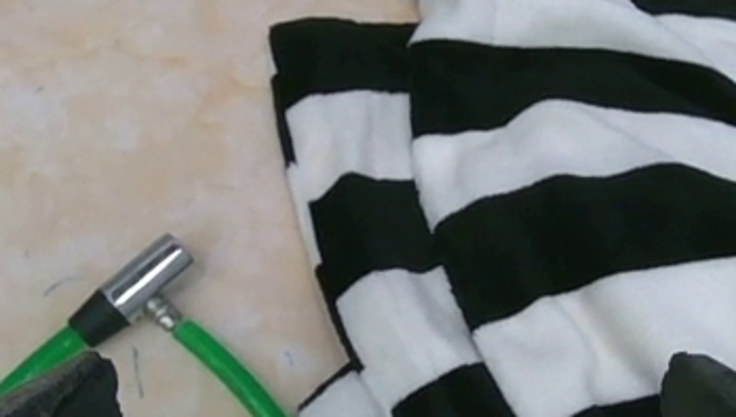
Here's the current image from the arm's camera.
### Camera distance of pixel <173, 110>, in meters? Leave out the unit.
0.471

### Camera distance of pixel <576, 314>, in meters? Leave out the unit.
0.385

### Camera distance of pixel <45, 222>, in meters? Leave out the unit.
0.433

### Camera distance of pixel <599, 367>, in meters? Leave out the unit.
0.376

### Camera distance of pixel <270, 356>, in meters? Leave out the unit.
0.414

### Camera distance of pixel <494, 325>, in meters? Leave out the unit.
0.392

